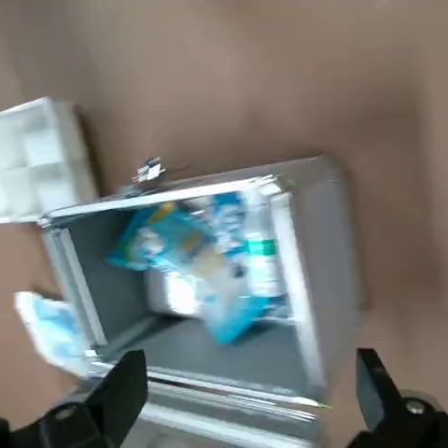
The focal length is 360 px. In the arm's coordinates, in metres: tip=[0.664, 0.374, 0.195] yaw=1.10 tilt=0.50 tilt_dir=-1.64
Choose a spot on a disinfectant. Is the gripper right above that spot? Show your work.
Disinfectant: pixel (262, 260)
Going straight down, the gripper lands at: (318, 278)
Gap right in the picture ≈ -0.067 m
Gap up in the picture ≈ -0.020 m (measured in the arm's xy plane; from this camera angle, the point appears above the landing spot)
Picture right, in the arm's axes = (cos(yaw), sin(yaw)) = (cos(1.10), sin(1.10)) = (0.454, 0.891)
Picture up, in the arm's axes = (-sin(yaw), cos(yaw)) = (-0.891, 0.454)
Move = gap right * picture right + gap up * picture up = -0.067 * (0.454, 0.891) + (-0.020) * (-0.891, 0.454) = (-0.013, -0.069) m
Target = tip + move = (0.664, 0.374) + (-0.013, -0.069) = (0.651, 0.305) m
Length of the move = sqrt((-0.013)^2 + (-0.069)^2) = 0.070 m
Lined up (within 0.02 m)? 0.070 >= 0.02, so no
